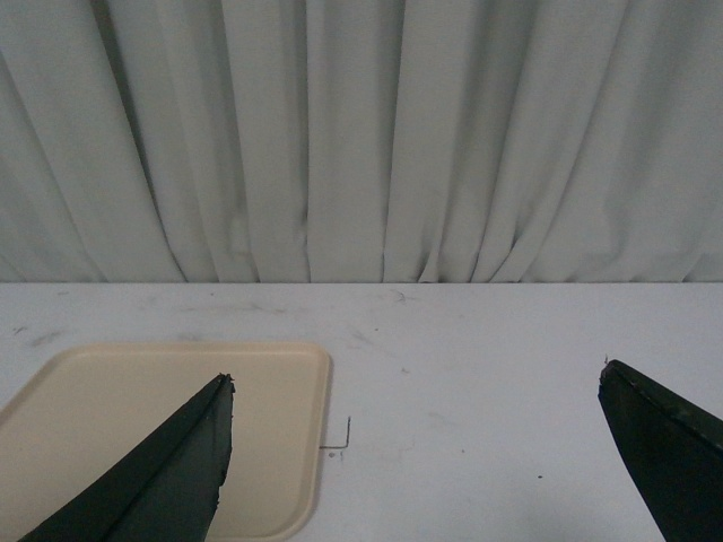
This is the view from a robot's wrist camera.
Q: Which is the far one, the surface at (289, 338) or the surface at (358, 480)?
A: surface at (289, 338)
Q: How far does the camera sit from the surface at (452, 45) (inches)?
A: 17.2
Q: Please report how much more distance separates the camera from the surface at (240, 229) than from the surface at (646, 489). I need it in inches.
A: 19.4
